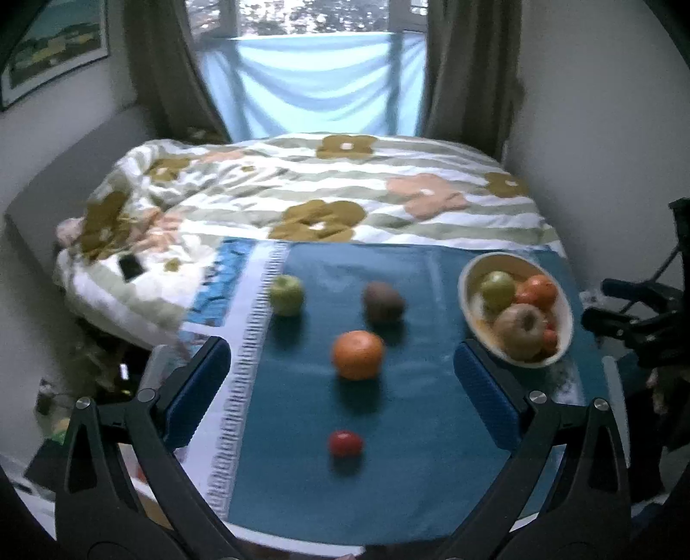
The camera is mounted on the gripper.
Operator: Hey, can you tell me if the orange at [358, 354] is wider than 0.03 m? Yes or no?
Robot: yes
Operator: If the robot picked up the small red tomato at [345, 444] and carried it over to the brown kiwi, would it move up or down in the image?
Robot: up
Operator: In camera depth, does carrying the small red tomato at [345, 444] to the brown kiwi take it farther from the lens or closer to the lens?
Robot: farther
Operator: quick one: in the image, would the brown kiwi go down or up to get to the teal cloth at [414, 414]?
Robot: down
